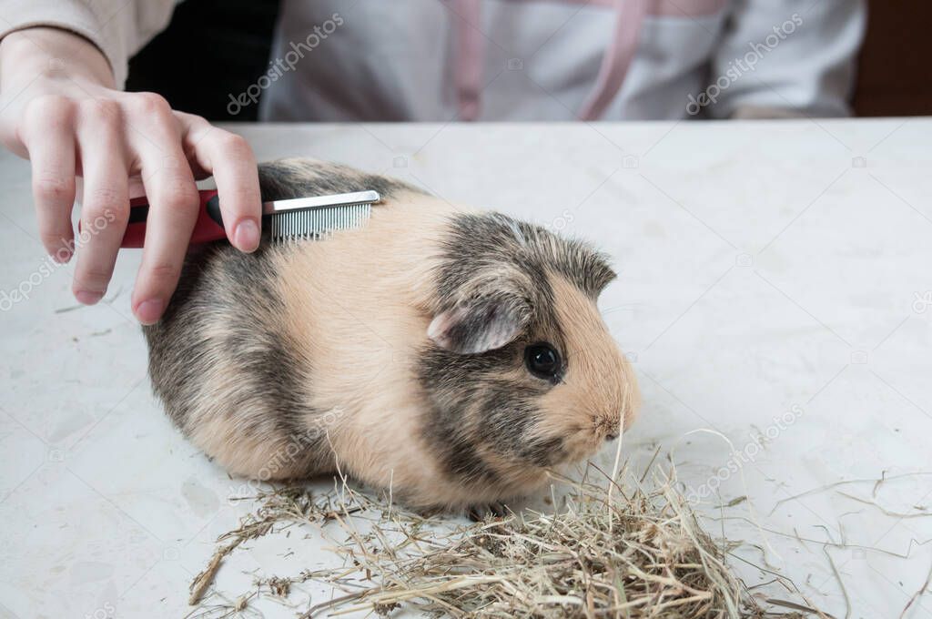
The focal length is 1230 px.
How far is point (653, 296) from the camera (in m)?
0.617
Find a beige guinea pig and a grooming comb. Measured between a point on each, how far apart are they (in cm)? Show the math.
Beige guinea pig: pixel (395, 350), depth ≈ 46.1 cm
Grooming comb: pixel (273, 218), depth ≈ 49.0 cm
Offset across the image ≈ 7.2 cm
Depth offset = 49.0 − 46.1 = 2.9 cm
Total distance = √(offset across the image² + depth offset²) = √(7.2² + 2.9²) = 7.8 cm
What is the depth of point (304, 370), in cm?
47.8
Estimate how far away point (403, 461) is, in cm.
46.7
